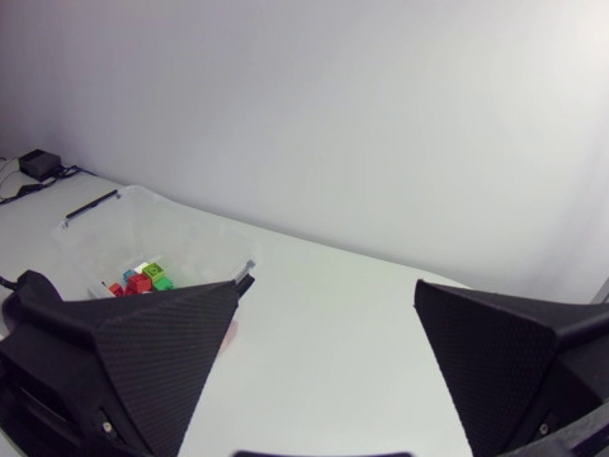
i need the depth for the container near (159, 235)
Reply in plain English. In this image, the depth of the container near (159, 235) is roughly 44.5 centimetres.
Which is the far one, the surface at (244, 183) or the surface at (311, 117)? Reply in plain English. Of the surface at (244, 183) and the surface at (311, 117), the one sitting further away is the surface at (244, 183).
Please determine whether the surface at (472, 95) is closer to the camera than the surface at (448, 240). yes
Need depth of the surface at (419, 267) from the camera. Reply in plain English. Relative to the camera, the surface at (419, 267) sits at a depth of 68.6 centimetres.
